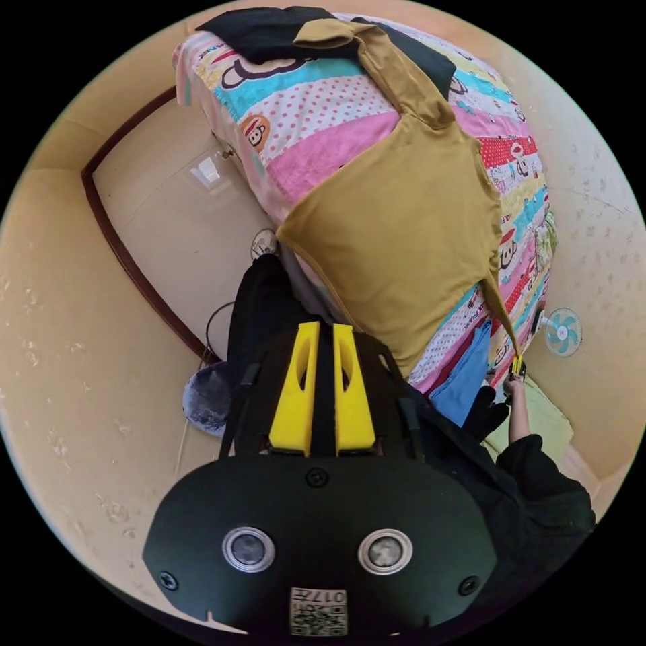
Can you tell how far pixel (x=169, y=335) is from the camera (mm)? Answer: Pixel (x=169, y=335) sits about 642 mm away.
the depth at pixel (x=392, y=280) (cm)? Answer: Roughly 31.6 cm.
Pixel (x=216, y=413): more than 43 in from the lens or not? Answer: No.
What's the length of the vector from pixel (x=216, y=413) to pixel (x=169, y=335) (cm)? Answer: 45.8 cm or so.
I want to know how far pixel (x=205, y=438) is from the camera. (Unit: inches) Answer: The camera is 19.0 in from pixel (x=205, y=438).
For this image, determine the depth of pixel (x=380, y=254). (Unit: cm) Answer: Somewhere near 28.9 cm.
